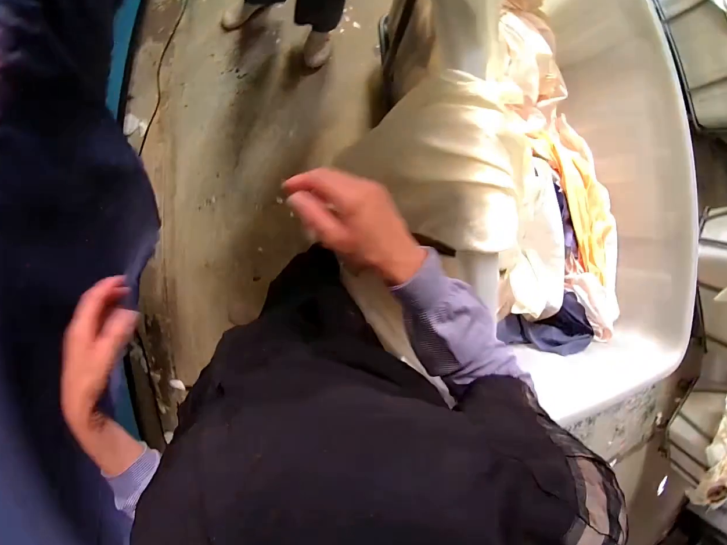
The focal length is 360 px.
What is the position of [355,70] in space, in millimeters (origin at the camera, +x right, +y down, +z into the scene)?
(-19, -743, 1164)

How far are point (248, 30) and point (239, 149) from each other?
1.585 ft

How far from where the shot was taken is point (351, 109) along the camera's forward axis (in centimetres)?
120.1

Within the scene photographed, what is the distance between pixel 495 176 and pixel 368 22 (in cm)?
112.9

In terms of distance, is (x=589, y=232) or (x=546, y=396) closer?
(x=546, y=396)

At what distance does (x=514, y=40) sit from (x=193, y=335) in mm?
1351

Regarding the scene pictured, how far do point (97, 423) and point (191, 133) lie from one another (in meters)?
1.100

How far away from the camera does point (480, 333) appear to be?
1.118 feet

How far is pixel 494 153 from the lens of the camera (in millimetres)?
436

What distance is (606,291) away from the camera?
0.810m

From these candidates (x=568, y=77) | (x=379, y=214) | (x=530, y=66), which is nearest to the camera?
(x=379, y=214)

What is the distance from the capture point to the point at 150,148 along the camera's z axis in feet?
3.366

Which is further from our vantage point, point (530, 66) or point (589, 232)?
point (589, 232)

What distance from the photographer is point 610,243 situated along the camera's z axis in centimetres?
83.8

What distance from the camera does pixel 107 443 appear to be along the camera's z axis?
0.251m

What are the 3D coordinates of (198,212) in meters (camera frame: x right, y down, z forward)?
(-0.561, -0.203, 1.116)

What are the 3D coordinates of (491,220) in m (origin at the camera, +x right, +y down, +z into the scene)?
(0.176, -0.069, 0.463)

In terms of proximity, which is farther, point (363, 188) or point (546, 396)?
point (546, 396)

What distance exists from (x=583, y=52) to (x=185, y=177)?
1.375 metres

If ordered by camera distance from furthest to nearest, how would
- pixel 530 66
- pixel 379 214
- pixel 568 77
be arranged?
pixel 568 77, pixel 530 66, pixel 379 214

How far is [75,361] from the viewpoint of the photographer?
24.3 centimetres

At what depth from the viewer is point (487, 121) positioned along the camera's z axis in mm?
429

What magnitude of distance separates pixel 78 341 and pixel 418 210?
48.8 centimetres
